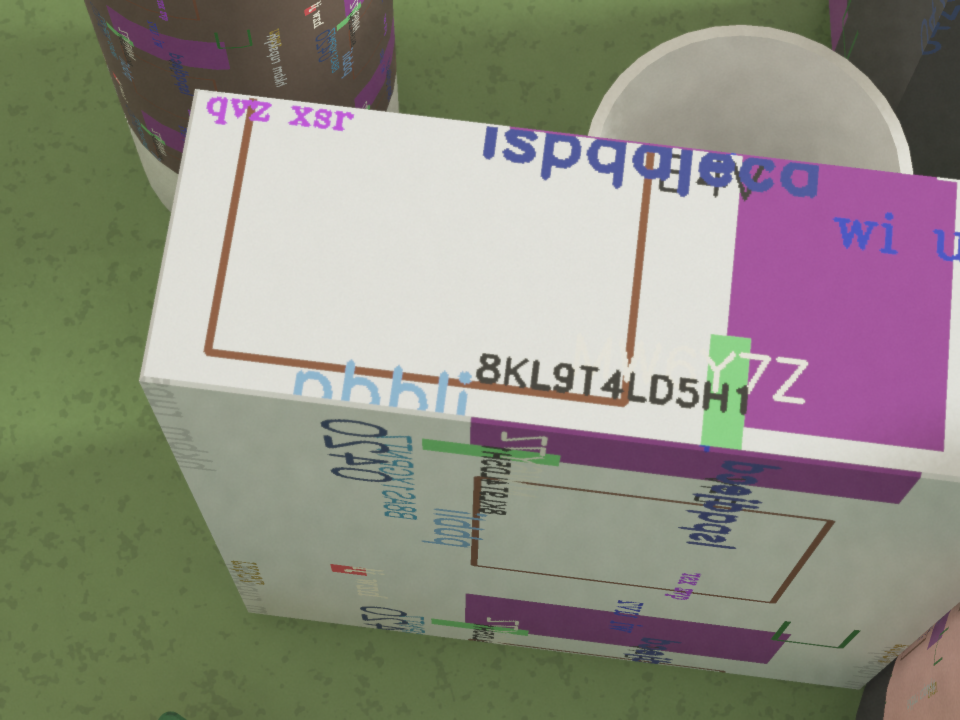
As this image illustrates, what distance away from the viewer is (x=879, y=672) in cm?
50.9

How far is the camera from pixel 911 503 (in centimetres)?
35.5

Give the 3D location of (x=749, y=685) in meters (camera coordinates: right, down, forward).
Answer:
(0.071, 0.086, 0.524)

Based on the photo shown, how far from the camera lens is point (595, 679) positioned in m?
0.524

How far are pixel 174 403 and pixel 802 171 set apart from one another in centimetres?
12.1

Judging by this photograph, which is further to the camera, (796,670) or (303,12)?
(796,670)

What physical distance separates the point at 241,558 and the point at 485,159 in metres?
0.149

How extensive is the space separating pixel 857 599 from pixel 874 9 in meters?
0.176

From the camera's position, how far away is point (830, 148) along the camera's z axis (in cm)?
51.6

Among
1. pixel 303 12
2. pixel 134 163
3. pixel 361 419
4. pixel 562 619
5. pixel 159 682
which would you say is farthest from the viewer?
pixel 134 163

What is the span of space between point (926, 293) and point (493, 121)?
0.246 meters

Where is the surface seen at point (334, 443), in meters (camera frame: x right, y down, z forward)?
(-0.027, 0.015, 0.365)

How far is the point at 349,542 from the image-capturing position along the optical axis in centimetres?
43.8

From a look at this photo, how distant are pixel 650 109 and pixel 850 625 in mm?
144

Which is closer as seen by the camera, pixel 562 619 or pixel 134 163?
pixel 562 619

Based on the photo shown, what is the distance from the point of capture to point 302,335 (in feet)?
1.136

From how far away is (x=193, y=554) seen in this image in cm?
53.4

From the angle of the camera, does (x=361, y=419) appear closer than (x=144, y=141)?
Yes

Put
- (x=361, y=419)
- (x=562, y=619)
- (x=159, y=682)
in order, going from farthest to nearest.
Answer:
(x=159, y=682) > (x=562, y=619) > (x=361, y=419)

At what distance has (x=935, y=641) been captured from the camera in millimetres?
439

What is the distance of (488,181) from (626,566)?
0.356 feet

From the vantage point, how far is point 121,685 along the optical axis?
0.522m

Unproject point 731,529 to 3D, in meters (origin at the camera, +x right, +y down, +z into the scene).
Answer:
(0.049, 0.033, 0.387)
